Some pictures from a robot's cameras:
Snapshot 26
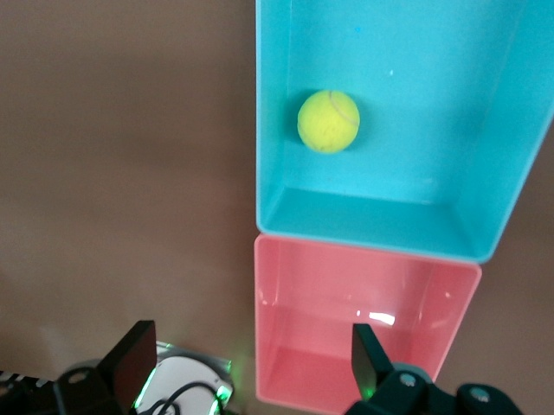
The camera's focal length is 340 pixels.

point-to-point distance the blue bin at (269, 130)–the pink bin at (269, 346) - 14.3 inches
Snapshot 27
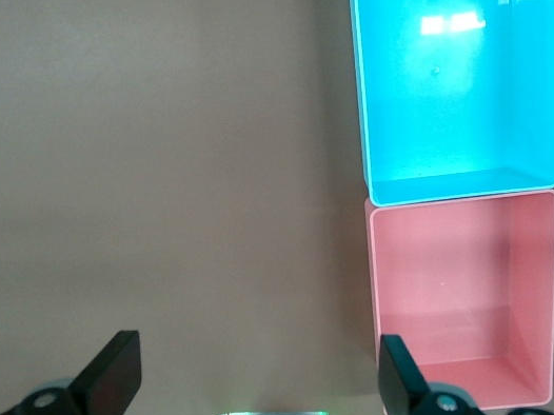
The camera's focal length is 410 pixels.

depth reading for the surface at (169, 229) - 25.0 inches
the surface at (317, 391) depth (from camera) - 27.5 inches
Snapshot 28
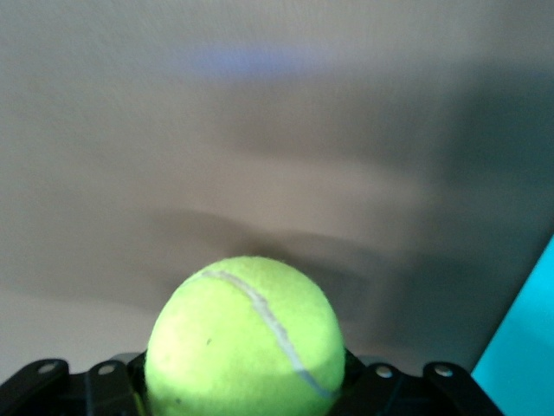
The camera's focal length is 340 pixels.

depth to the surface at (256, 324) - 3.9 inches
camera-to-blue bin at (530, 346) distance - 5.3 inches
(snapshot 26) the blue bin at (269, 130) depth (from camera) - 13.2 inches
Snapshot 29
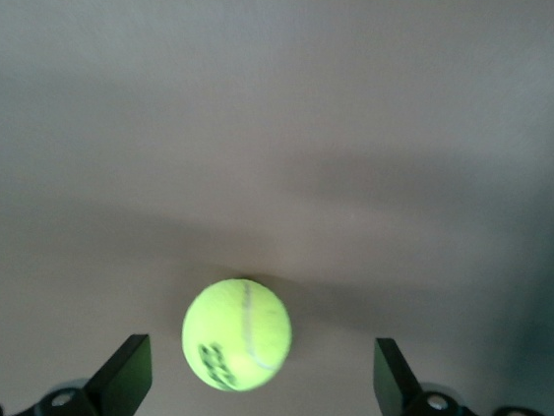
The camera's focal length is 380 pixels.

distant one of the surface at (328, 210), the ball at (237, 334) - the surface at (328, 210)
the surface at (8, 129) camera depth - 9.9 inches
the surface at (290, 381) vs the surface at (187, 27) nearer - the surface at (187, 27)
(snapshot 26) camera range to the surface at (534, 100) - 10.7 inches
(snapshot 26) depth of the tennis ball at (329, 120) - 13.0 inches
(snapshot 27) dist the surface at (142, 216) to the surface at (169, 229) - 1.8 inches
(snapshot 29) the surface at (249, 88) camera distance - 9.2 inches
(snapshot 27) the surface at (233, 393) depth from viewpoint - 27.8 inches
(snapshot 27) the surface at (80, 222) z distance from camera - 25.2 inches
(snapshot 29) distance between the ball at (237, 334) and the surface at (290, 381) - 4.0 inches
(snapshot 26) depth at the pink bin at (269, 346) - 21.2 inches
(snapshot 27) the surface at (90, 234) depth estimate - 25.3 inches
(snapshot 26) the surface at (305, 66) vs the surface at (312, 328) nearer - the surface at (305, 66)
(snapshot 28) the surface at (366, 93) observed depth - 4.4 inches
